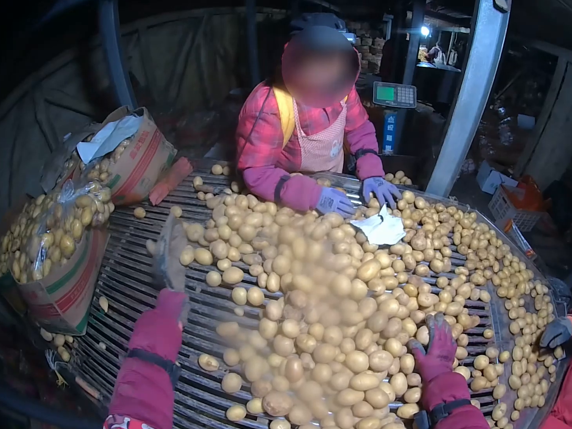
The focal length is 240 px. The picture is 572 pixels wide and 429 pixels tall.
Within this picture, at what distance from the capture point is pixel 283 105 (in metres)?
0.64

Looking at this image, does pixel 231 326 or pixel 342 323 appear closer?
pixel 342 323

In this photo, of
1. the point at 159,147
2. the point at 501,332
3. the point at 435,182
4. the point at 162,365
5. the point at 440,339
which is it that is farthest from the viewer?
the point at 159,147

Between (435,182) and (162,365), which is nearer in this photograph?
(162,365)

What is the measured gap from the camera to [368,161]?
2.599 feet

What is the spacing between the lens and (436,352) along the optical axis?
370 mm

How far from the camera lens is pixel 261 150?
0.69 m

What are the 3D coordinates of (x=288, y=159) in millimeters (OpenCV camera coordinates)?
(4, -184, 801)

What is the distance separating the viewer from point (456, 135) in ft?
2.02

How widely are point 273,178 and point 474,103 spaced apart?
691mm

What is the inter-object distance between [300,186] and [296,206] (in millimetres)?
64

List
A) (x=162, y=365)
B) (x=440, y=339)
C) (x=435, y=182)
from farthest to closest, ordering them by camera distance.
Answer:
(x=435, y=182) > (x=440, y=339) > (x=162, y=365)

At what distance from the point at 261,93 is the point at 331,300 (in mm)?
594

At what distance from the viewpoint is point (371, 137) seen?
0.82m

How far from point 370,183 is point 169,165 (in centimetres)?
79.9

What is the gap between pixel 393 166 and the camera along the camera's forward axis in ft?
3.77

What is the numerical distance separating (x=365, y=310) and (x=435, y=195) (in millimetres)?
592

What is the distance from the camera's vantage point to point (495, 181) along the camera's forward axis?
62.82 inches

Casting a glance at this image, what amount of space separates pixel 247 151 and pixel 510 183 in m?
2.28

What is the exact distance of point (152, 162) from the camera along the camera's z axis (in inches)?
32.98

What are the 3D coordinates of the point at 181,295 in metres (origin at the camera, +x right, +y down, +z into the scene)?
(-0.251, 0.177, 0.504)

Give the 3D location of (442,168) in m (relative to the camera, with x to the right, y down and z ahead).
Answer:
(0.548, -0.186, 0.724)

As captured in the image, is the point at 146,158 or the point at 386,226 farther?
the point at 146,158
